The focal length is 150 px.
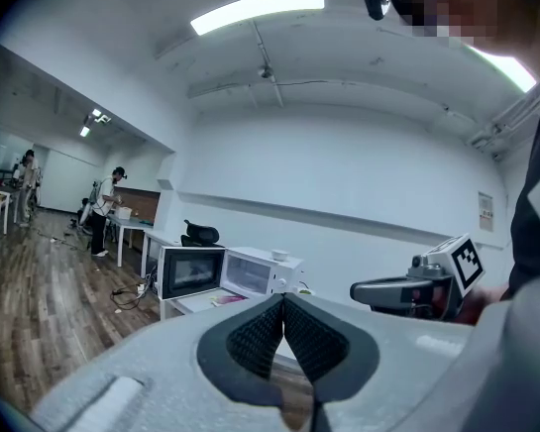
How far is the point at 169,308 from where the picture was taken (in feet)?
2.253

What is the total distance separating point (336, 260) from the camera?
1.632m

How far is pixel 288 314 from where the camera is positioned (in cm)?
9.0

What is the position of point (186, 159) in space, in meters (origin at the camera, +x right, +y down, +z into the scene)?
(-1.570, -1.063, 2.582)

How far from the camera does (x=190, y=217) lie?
2485 mm

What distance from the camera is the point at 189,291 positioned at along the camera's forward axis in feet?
2.204

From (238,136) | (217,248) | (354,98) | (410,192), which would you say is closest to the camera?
(217,248)

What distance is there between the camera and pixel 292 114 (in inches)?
78.83

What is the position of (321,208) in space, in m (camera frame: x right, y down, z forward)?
(0.601, -0.090, 1.682)

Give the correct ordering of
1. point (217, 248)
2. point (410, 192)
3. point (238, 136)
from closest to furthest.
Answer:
point (217, 248) → point (410, 192) → point (238, 136)

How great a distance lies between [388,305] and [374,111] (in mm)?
2597

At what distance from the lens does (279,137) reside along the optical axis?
200.1 centimetres

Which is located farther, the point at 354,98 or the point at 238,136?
the point at 238,136

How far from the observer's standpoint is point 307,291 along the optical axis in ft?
3.310

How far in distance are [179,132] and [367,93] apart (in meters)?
3.082

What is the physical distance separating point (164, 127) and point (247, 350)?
123.00 inches

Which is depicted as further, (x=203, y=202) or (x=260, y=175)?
(x=203, y=202)

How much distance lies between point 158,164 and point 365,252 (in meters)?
4.034

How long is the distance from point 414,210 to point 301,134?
5.802 ft

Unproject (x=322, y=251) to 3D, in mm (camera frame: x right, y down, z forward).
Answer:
(630, 427, 1704)

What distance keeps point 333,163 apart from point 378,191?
652 millimetres

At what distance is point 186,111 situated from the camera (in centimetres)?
235.9

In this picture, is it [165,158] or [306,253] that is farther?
[165,158]
